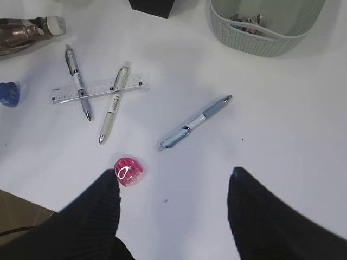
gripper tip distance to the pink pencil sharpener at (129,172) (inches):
11.7
